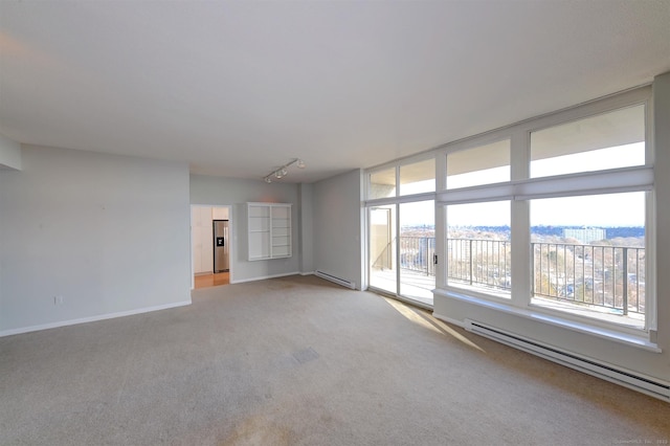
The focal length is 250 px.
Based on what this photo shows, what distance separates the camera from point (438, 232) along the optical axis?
4.12 metres

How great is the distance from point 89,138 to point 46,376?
2.91 meters

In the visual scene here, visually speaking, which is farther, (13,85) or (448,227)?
(448,227)

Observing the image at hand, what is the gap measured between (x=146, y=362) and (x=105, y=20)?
10.2ft

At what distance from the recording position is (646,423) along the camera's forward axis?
186 centimetres

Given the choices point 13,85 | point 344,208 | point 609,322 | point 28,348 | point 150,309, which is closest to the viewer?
point 13,85

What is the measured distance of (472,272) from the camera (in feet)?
12.7

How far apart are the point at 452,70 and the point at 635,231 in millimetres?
2367

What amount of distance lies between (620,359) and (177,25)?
14.5 feet

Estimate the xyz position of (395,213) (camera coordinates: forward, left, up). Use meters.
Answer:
(5.11, -1.22, 0.20)

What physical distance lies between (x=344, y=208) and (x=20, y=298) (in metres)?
5.60

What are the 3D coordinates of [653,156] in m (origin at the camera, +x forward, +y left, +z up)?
(2.21, -2.80, 0.58)

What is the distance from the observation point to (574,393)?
87.0 inches

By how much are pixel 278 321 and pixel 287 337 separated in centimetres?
58

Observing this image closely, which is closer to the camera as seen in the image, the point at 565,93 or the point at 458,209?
the point at 565,93

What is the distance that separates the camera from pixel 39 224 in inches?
149

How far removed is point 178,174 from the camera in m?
4.78

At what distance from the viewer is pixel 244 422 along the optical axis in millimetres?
1920

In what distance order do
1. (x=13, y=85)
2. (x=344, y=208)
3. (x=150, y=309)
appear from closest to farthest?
1. (x=13, y=85)
2. (x=150, y=309)
3. (x=344, y=208)

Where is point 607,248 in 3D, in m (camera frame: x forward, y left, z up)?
(2.60, -2.81, -0.26)

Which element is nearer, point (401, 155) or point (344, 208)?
point (401, 155)

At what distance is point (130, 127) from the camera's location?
10.1 ft

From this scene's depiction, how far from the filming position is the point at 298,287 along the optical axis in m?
5.97
